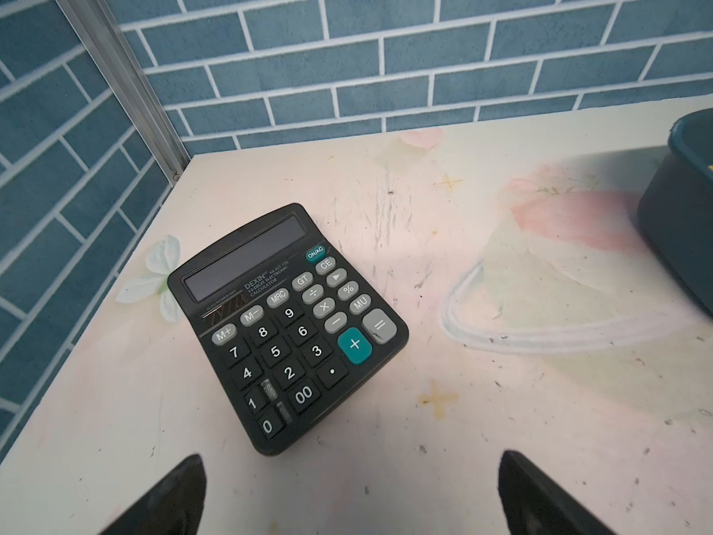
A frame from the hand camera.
Distance from the fingertips to the blue brick at pixel 458,45: 43 centimetres.
Relative to the end effector, the black calculator falls on the left.
From where the picture was taken, the black calculator is about 20 centimetres away.
